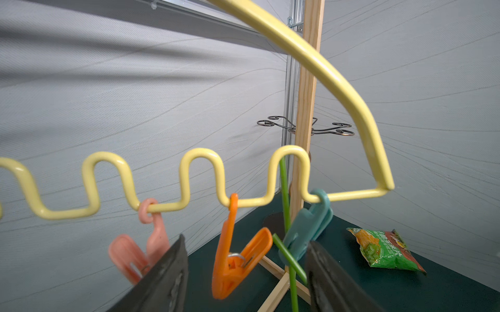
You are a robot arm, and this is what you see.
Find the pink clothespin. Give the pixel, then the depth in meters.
x=126, y=253, 0.089m
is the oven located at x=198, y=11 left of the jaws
No oven in this image.
